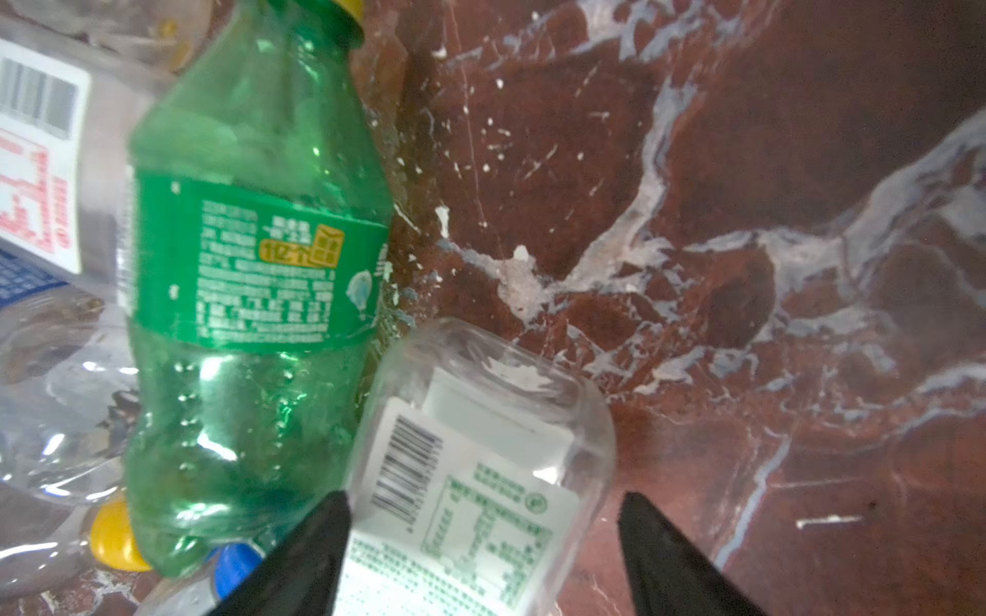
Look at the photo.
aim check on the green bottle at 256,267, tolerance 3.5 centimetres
no
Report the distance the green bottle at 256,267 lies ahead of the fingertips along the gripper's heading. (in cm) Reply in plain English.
To be level with the green bottle at 256,267, the gripper must still advance 0.9 centimetres.
